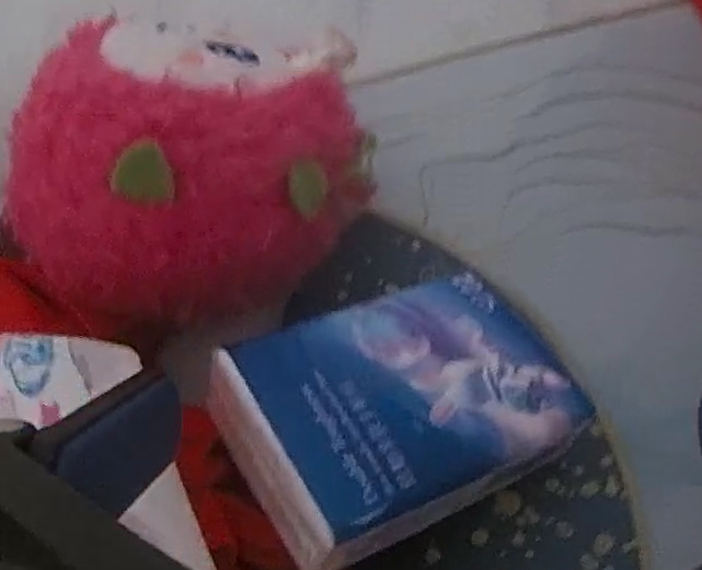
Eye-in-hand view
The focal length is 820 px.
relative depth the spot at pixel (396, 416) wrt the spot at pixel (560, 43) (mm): -106
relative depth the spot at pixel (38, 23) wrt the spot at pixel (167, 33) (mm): 121
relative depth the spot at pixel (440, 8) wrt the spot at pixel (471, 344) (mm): 105
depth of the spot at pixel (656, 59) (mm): 261
